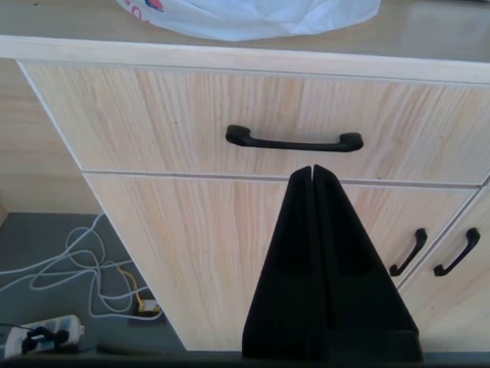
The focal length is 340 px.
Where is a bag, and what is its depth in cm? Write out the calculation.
Pixel: (217, 19)
Edge pixels: (144, 20), (364, 20)
Apparent size = 364 − 144 = 220 px
Real size ≈ 15.9 cm
Distance from the camera = focal length × real size ÷ apparent size = 340 × 15.9 ÷ 220 = 24.6 cm
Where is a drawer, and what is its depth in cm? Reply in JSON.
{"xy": [144, 119], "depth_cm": 26.6}
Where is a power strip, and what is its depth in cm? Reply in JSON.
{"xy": [67, 322], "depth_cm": 97.8}
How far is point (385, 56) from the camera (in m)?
0.225
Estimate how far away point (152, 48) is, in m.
0.234
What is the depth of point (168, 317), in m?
0.654
